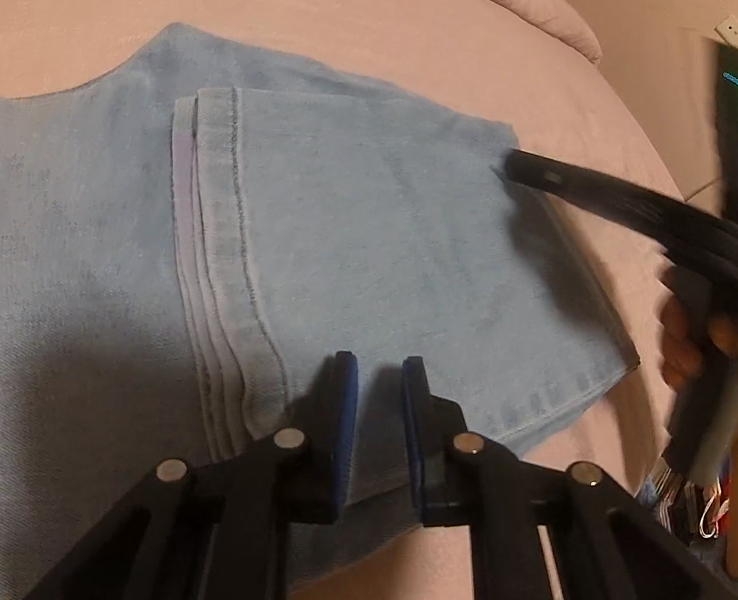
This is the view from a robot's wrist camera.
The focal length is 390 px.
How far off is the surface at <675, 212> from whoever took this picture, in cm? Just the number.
11.2
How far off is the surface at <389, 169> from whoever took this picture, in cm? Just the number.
16.2
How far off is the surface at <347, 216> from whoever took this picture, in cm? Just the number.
14.1
